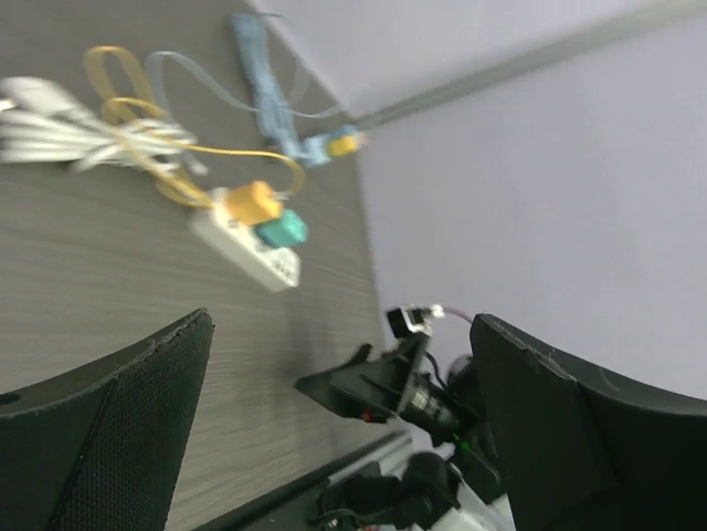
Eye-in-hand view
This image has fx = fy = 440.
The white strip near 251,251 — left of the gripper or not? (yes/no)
yes
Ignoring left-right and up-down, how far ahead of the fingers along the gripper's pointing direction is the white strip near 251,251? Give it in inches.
9.5 in
